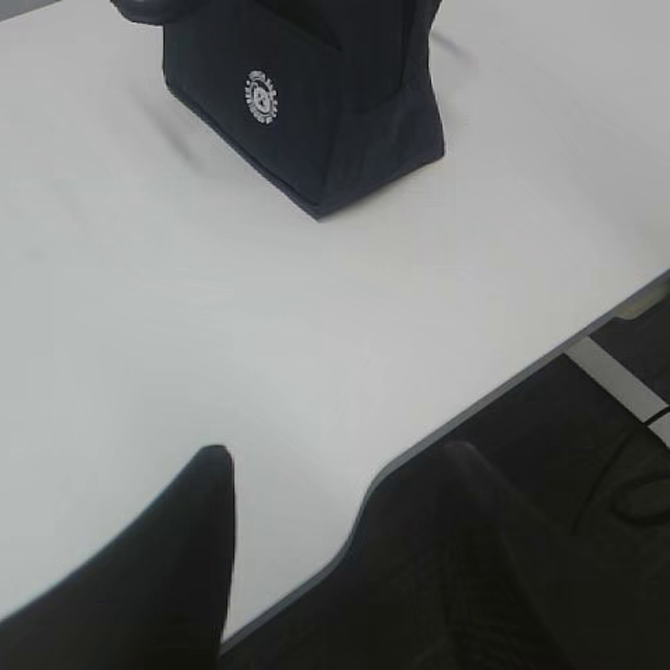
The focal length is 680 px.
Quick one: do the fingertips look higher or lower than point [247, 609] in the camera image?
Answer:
higher
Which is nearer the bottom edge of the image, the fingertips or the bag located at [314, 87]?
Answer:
the fingertips
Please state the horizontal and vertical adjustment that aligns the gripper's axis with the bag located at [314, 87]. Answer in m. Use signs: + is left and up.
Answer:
(0.010, 0.054)
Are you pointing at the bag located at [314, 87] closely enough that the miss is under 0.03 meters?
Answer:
no
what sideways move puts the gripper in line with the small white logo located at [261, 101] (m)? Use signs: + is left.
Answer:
0.046
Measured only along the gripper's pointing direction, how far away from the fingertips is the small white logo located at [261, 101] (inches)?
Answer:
14.9
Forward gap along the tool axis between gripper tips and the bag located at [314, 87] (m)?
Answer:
0.334
